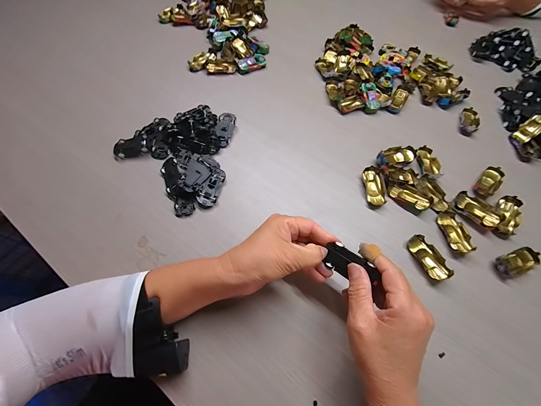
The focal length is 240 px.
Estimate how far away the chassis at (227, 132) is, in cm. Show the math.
Edges: (230, 113), (221, 148)
Physical size: about 6.3 cm
Size in pixels = sqrt((230 - 221)^2 + (148 - 113)^2) = 36 px
Depth = focal length * physical size / size in pixels = 240 * 6.3 / 36 = 42.0 cm
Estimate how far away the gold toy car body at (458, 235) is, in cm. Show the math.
Edges: (443, 211), (467, 254)
Physical size: about 7.1 cm
Size in pixels = sqrt((467 - 443)^2 + (254 - 211)^2) = 49 px
Depth = focal length * physical size / size in pixels = 240 * 7.1 / 49 = 34.8 cm
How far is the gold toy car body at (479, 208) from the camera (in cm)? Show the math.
Edges: (454, 198), (498, 224)
Physical size: about 7.8 cm
Size in pixels = sqrt((498 - 454)^2 + (224 - 198)^2) = 51 px
Depth = focal length * physical size / size in pixels = 240 * 7.8 / 51 = 36.7 cm
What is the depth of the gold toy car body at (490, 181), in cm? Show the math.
Edges: (498, 167), (479, 198)
Physical size: about 5.9 cm
Size in pixels = sqrt((498 - 479)^2 + (198 - 167)^2) = 36 px
Depth = focal length * physical size / size in pixels = 240 * 5.9 / 36 = 39.3 cm
